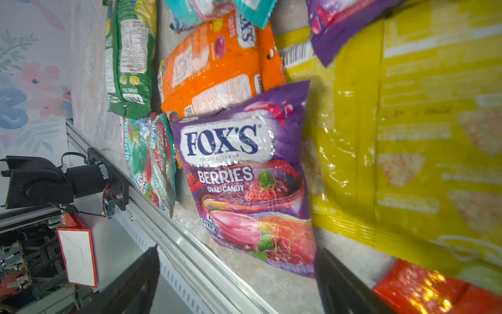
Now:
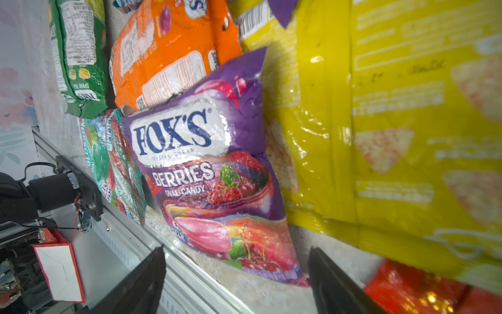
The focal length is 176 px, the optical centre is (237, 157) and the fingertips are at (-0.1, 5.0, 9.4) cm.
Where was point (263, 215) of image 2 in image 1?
[293, 214]
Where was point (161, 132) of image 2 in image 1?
[214, 139]
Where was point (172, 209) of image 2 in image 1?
[211, 203]
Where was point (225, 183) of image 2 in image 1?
[262, 185]
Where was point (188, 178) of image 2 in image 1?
[230, 178]
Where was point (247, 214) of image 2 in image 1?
[278, 213]
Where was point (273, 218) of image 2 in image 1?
[302, 217]
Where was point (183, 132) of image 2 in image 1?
[234, 140]
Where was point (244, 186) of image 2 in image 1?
[279, 188]
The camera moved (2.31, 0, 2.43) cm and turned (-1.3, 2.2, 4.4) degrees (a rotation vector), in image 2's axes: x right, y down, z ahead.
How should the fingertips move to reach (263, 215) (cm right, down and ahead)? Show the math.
Match in image 1: (293, 214)
Lens distortion: small
With the camera's turn undone = (293, 214) rotated by (1.3, -2.2, -4.4) degrees = (289, 205)
Disparity in x = 289 - 263 = 26 px
Pixels from centre = 289 - 237 = 52 px
Depth = (focal length * move right - pixels from centre * move ahead) / disparity = (176 * 2.31 - 52 * 2.43) / 26 = (406.56 - 126.36) / 26 = 280.2 / 26 = 10.8 cm
Right of the camera ~ 1.6 cm
Down from the camera ~ 3.4 cm
From the fingertips = (right, down, depth) - fingertips = (1.6, 3.4, 10.8) - (-0.1, 5.0, 9.4) = (1.7, -1.6, 1.4) cm
Is that point where the fingertips would close? no
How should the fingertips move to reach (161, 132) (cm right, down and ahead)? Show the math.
Match in image 1: (214, 139)
Lens distortion: small
With the camera's turn undone = (214, 139) rotated by (1.3, -2.2, -4.4) degrees = (206, 137)
Disparity in x = 206 - 161 = 45 px
Pixels from centre = 206 - 237 = -31 px
Depth = (focal length * move right - pixels from centre * move ahead) / disparity = (176 * 2.31 - (-31) * 2.43) / 45 = (406.56 - (-75.33)) / 45 = 481.89 / 45 = 10.7 cm
Right of the camera = (x - centre x) * depth / focal length = (161 - 237) * 10.7 / 176 = -4.6 cm
Down from the camera = (y - centre y) * depth / focal length = (132 - 157) * 10.7 / 176 = -1.5 cm
From the fingertips = (right, down, depth) - fingertips = (-4.6, -1.5, 10.7) - (-0.1, 5.0, 9.4) = (-4.5, -6.5, 1.3) cm
Is that point where the fingertips would close? no
